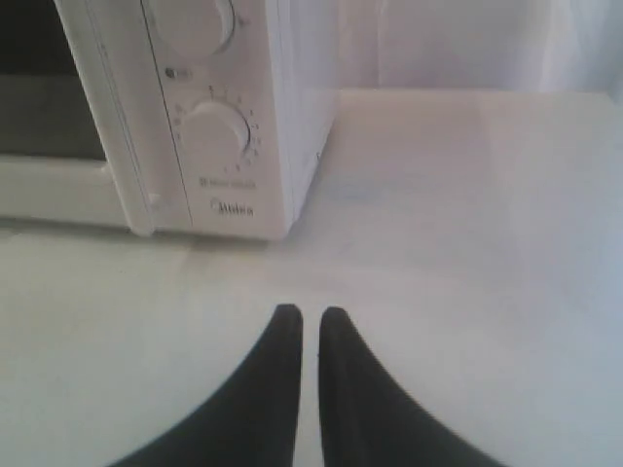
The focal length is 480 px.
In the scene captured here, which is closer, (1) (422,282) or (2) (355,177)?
(1) (422,282)

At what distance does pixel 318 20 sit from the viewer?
0.451m

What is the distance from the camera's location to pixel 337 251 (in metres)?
0.389

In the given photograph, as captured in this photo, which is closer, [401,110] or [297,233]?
[297,233]

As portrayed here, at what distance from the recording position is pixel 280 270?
37.7 centimetres

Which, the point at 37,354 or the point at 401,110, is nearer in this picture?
the point at 37,354

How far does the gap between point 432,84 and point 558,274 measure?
18.11 inches

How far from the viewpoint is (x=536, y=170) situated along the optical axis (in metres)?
0.456

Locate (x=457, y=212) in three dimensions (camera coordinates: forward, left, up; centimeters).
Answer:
(41.6, -12.7, 0.0)

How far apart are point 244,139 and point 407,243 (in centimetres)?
15.5

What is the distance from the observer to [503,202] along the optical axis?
420mm

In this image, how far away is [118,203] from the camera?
402 millimetres

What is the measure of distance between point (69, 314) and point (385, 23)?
1.871 feet

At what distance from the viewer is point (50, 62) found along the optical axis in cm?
34.6

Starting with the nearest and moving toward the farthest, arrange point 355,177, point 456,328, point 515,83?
point 456,328, point 355,177, point 515,83

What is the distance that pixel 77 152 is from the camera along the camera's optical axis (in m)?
0.395

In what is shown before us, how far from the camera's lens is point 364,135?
55.5 cm

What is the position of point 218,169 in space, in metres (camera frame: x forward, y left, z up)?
(0.356, 0.068, 0.032)

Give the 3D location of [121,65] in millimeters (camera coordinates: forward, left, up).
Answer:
(319, 125, 97)

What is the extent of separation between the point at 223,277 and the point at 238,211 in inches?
2.09

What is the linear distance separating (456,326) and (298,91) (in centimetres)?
21.7

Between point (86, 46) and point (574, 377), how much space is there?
34.7cm

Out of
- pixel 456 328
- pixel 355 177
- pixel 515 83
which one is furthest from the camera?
pixel 515 83
